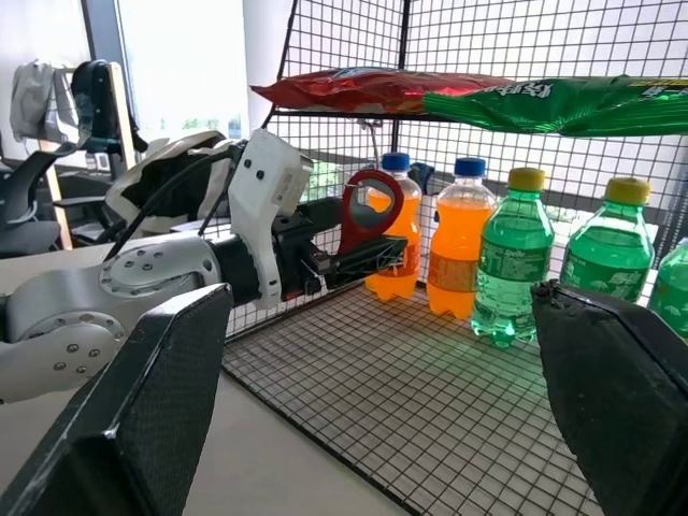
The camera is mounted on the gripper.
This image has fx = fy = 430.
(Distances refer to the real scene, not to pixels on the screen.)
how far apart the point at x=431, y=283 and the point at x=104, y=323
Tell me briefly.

Roughly 29.2 cm in a straight line.

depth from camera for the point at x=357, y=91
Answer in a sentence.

Its depth is about 26.7 cm.

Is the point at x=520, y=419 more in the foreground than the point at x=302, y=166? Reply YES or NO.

NO

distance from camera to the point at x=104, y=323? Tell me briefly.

Depth: 21.9 cm.

